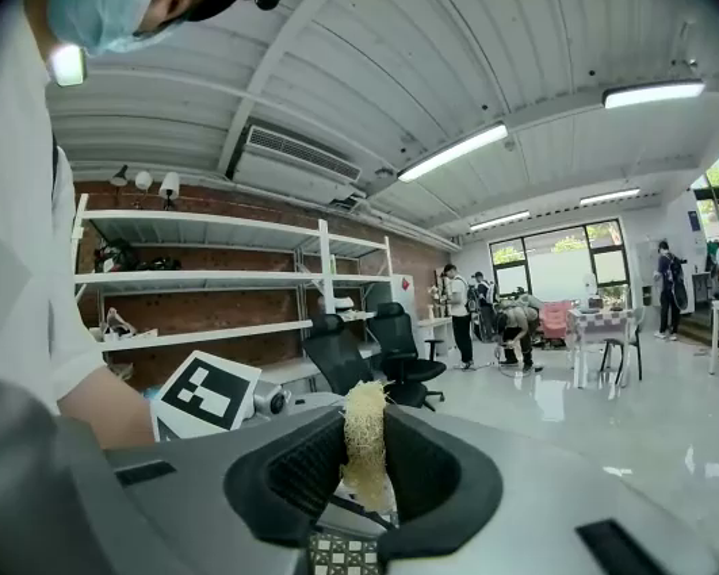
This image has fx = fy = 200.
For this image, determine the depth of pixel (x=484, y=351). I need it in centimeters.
331.6 centimeters

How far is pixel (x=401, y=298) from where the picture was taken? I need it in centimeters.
266.3 centimeters

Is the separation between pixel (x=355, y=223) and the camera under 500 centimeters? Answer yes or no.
yes

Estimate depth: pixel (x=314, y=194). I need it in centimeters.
245.0 centimeters

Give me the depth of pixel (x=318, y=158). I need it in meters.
1.933 meters

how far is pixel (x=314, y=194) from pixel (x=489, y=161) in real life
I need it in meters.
2.343 meters

